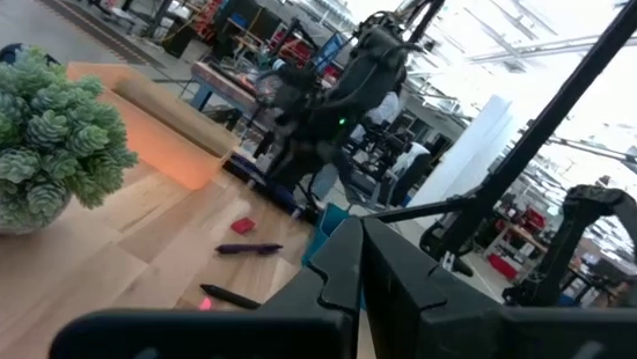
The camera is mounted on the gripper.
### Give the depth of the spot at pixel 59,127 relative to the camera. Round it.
0.3 m

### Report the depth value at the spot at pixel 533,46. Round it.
3.8 m

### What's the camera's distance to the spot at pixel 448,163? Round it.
3.7 m

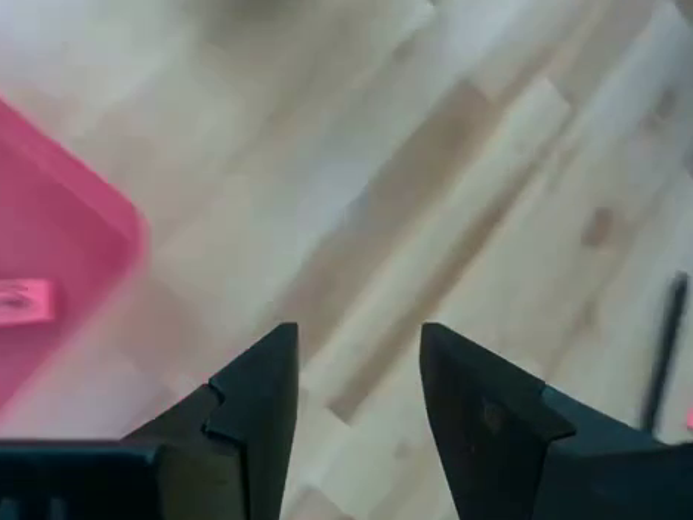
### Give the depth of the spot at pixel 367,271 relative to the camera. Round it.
0.3 m

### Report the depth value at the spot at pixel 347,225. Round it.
0.3 m

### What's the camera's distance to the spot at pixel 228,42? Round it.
0.3 m

